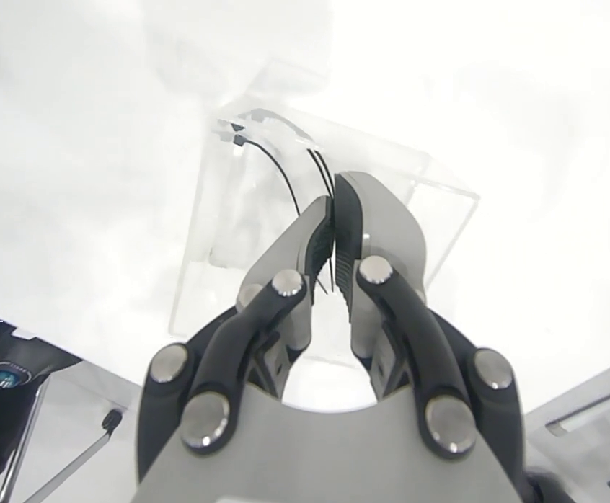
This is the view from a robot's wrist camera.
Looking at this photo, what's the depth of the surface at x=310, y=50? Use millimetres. roughly 116 millimetres
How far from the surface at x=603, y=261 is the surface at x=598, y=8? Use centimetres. roughly 13.6 centimetres
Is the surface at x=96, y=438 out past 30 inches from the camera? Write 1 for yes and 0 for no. 1
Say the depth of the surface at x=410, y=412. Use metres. roughly 0.066 metres
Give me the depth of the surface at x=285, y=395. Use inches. roughly 9.5 inches
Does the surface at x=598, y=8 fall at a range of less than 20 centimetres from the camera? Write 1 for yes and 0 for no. 1
